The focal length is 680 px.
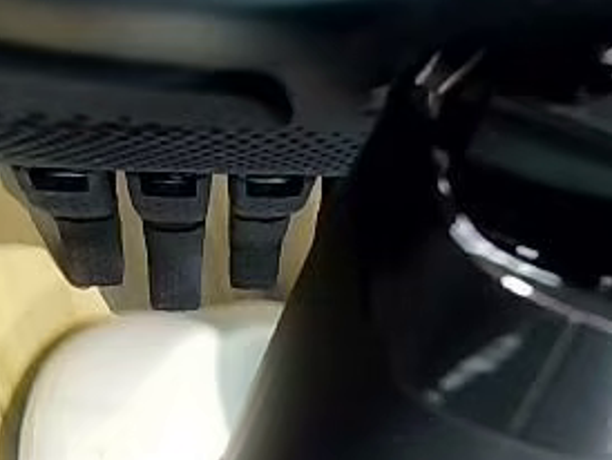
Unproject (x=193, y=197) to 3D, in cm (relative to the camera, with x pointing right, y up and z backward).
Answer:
(-2.1, 0.6, -12.5)

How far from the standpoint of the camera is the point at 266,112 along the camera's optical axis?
0.232ft

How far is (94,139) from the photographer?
77mm

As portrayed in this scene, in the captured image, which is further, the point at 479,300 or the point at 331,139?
the point at 331,139

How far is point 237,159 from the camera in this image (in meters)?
0.086

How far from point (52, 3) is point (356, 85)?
2.8 centimetres

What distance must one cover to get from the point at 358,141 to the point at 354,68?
0.018 m

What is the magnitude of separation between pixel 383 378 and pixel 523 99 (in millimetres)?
26

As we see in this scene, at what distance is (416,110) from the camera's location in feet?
0.205

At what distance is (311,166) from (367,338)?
0.112 feet

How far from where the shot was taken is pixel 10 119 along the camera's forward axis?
7.1cm

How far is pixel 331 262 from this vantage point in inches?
2.51

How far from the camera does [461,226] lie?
56 millimetres

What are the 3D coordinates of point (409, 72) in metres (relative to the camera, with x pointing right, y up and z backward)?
(0.009, 0.014, -0.064)

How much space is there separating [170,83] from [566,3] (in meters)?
0.033

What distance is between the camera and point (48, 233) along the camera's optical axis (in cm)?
12.6

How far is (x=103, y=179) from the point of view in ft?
0.360

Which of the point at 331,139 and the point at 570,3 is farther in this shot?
the point at 331,139

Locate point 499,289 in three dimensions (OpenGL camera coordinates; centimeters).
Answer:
(1.5, -0.5, -5.3)

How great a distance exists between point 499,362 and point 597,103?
23 mm
